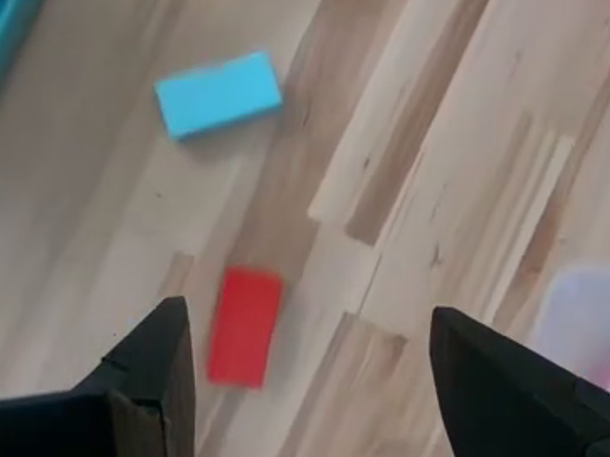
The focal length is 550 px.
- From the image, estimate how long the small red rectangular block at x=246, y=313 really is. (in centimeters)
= 6.3
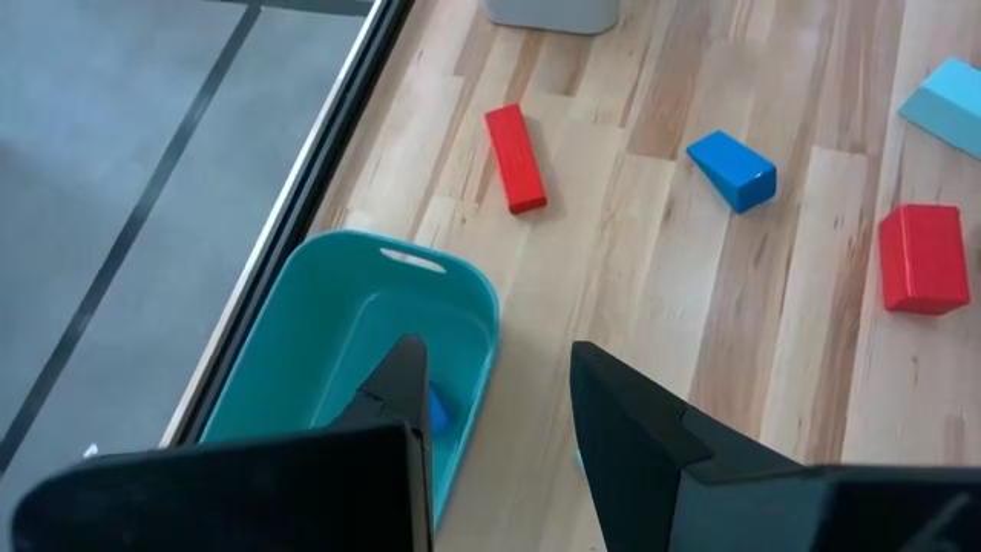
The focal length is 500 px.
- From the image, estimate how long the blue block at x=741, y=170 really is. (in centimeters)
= 6.3
